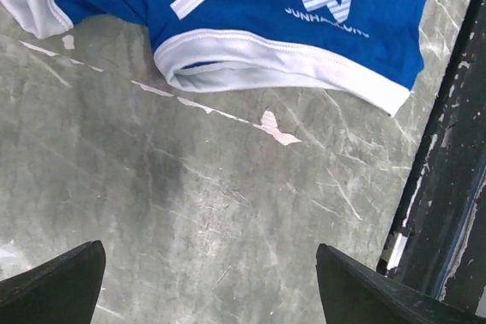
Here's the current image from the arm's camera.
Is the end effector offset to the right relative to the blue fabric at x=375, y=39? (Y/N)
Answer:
N.
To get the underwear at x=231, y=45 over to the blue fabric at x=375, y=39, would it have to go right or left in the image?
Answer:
right
